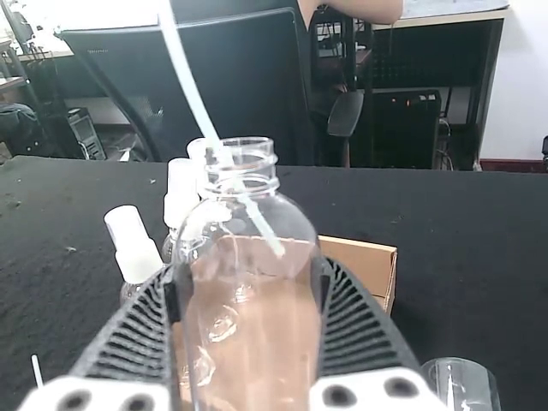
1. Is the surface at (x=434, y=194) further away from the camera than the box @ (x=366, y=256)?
Yep.
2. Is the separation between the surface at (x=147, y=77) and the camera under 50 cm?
Nope.
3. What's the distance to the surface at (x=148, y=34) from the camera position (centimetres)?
That's 73.0 cm.
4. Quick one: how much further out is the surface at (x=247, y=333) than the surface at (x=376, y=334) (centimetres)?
2.0 cm.
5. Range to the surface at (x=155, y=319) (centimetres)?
9.9 cm, roughly.
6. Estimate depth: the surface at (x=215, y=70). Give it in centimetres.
I'd say 74.9 cm.
